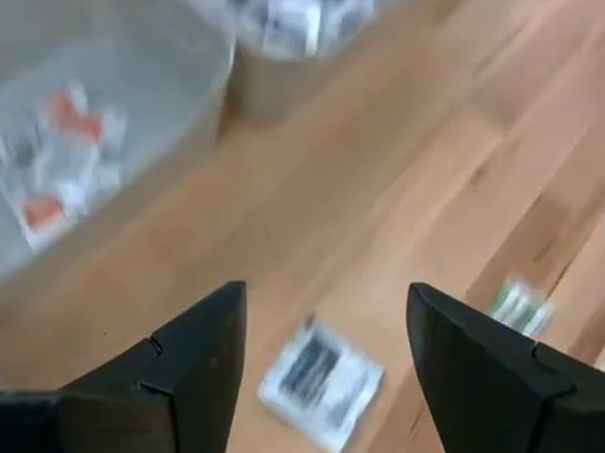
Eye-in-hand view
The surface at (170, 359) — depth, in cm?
Roughly 6.7 centimeters from the viewpoint.

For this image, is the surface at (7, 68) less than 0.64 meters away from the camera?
Yes.

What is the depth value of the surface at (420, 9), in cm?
Somewhere near 35.6 centimeters.

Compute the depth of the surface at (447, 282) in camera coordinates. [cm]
28.6 centimeters, roughly.

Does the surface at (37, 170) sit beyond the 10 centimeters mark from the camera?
Yes.

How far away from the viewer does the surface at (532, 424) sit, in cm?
About 6.1 centimeters.

